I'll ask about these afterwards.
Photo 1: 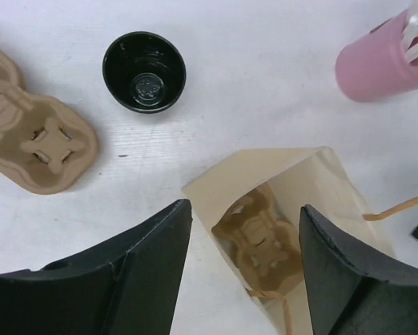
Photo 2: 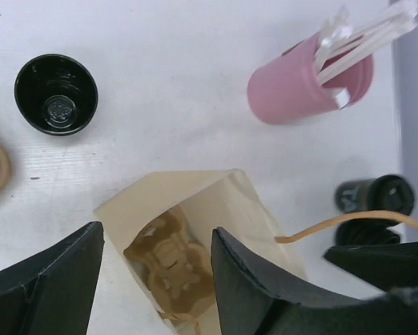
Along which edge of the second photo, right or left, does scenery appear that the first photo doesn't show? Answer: Right
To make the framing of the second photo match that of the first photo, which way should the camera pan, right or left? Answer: Left
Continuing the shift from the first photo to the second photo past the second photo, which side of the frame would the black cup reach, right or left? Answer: Left
